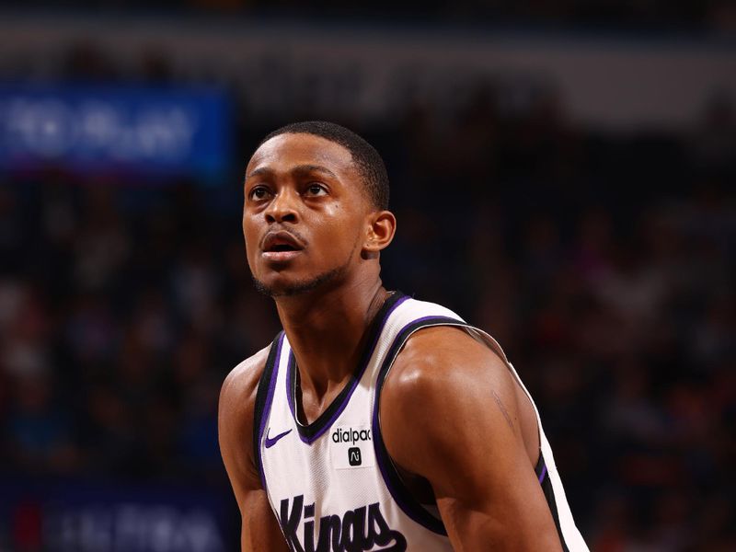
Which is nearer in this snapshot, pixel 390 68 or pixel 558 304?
pixel 558 304

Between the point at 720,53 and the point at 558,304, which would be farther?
the point at 720,53

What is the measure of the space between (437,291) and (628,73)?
16.7 feet

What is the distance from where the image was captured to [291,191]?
616 centimetres

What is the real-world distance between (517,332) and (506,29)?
16.7 ft

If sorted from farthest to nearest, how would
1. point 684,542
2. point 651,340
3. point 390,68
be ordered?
1. point 390,68
2. point 651,340
3. point 684,542

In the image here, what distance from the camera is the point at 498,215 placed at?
20766mm

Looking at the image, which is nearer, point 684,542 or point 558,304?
point 684,542

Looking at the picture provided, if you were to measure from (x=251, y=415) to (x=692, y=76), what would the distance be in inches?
660

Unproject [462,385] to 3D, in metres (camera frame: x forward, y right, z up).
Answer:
(5.39, 0.21, -0.24)

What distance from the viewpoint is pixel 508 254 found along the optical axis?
65.9 ft

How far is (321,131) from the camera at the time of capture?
20.6 ft

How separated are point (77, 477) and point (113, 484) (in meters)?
0.24

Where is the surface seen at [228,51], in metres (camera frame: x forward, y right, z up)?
(22.33, -1.26, 2.02)

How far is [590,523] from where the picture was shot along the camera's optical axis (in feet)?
53.9

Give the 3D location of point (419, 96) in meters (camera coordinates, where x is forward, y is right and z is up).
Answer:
(22.55, 0.46, 1.64)

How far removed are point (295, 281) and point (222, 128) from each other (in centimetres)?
1302

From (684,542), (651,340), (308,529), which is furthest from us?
(651,340)

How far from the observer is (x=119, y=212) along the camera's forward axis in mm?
20500

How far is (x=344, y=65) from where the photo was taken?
73.5ft

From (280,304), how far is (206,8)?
16251 millimetres

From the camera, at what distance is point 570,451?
16.9 meters

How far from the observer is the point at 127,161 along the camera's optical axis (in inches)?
735
